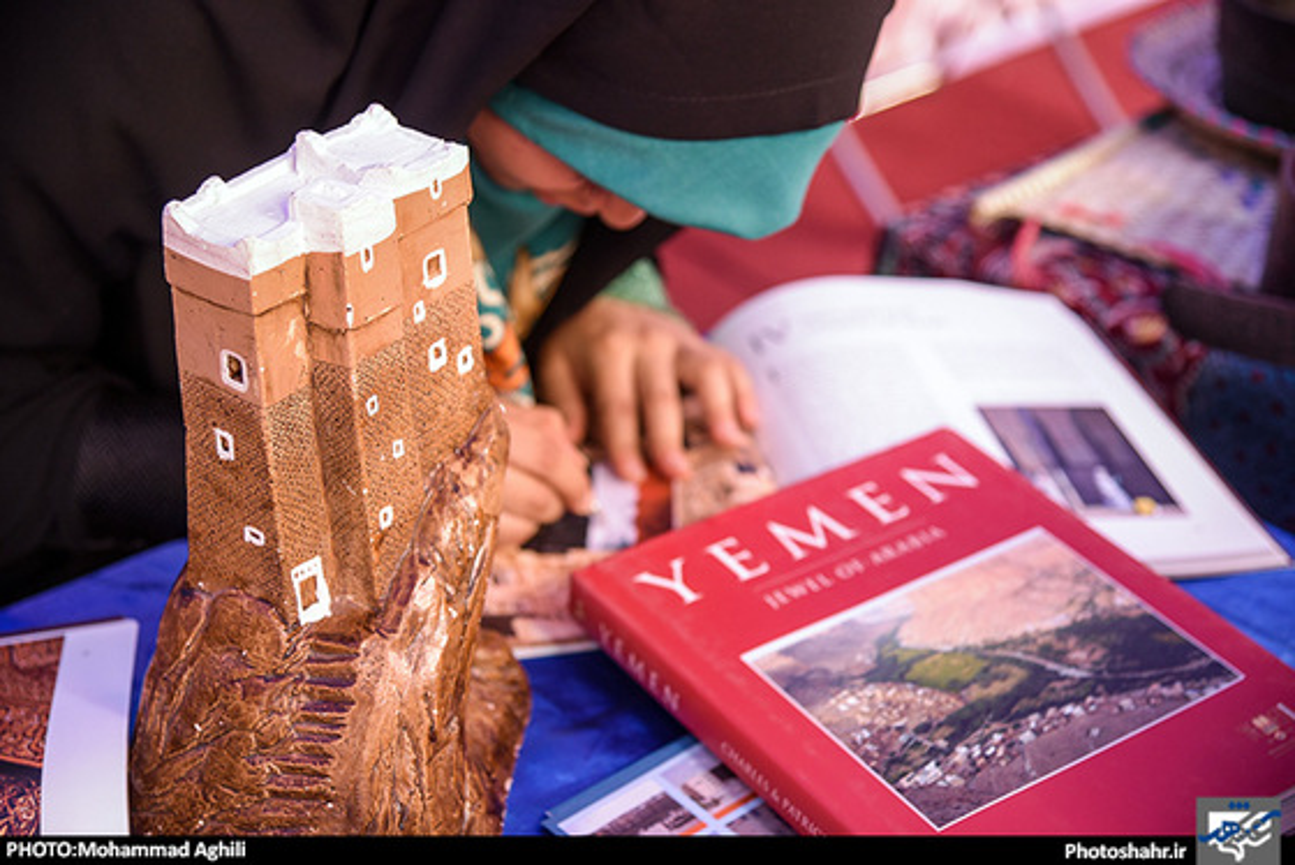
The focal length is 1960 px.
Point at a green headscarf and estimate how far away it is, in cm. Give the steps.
Pixel: (681, 165)
Edges: (491, 105), (801, 193)
Size in the image = √((801 - 491)² + (193 - 105)²) = 322 px
Real size ≈ 17.0 cm
Depth = focal length × real size / size in the image = 1960 × 17.0 / 322 = 103.5 cm
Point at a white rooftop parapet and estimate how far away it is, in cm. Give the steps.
Pixel: (311, 197)
Edges: (169, 248), (461, 144)
Size in the image = √((461 - 169)² + (248 - 144)²) = 310 px
Real size ≈ 11.8 cm
Depth = focal length × real size / size in the image = 1960 × 11.8 / 310 = 74.6 cm
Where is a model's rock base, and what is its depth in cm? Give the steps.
Pixel: (341, 692)
Edges: (132, 812), (479, 609)
Size in the image = √((479 - 132)² + (812 - 609)²) = 402 px
Real size ≈ 17.2 cm
Depth = focal length × real size / size in the image = 1960 × 17.2 / 402 = 83.9 cm
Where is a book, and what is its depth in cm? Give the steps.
Pixel: (993, 401)
Edges: (738, 308), (1289, 558)
Size in the image = √((1289 - 738)² + (558 - 308)²) = 605 px
Real size ≈ 39.8 cm
Depth = focal length × real size / size in the image = 1960 × 39.8 / 605 = 128.9 cm
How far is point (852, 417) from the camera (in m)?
1.255
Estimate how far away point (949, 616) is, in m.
1.000
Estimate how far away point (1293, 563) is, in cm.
118.3
